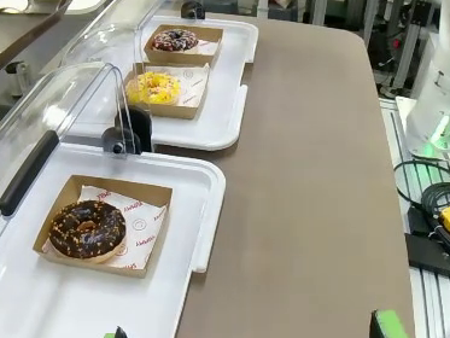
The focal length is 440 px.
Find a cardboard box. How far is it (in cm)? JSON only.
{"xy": [152, 194], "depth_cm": 56.2}
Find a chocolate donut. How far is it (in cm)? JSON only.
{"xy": [87, 231], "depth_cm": 50.5}
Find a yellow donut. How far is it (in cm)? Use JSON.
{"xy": [155, 88], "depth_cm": 72.1}
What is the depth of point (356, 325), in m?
0.47
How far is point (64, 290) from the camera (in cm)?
47.6
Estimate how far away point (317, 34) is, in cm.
96.6
